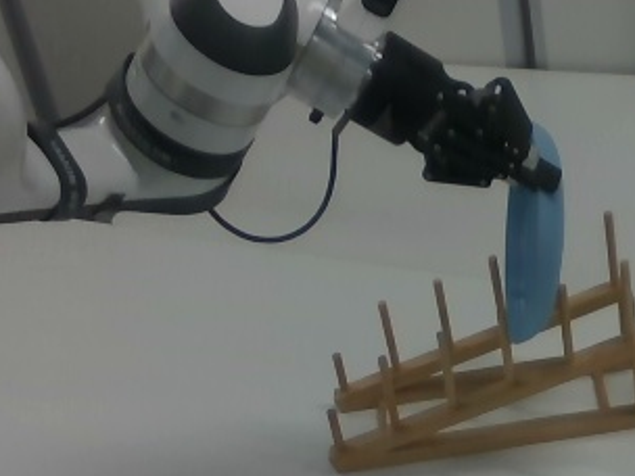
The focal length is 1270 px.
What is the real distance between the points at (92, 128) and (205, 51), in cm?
11.7
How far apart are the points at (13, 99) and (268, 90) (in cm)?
20.5
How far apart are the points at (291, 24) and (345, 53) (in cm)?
6.3
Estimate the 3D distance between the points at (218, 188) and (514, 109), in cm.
23.3
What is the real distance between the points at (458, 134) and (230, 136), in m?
0.188
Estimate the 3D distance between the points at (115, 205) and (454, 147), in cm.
26.8
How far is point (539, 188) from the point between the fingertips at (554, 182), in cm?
1.5
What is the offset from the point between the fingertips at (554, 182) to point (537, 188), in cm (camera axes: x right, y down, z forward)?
-1.4, 0.6, -0.5
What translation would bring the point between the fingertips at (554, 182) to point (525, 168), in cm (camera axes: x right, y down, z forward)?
-2.4, -0.9, -2.2
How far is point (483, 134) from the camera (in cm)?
99.2
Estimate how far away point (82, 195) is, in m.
0.840
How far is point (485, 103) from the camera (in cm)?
97.0
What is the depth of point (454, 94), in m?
0.966
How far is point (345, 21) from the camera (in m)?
0.927
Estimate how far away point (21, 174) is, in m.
0.742
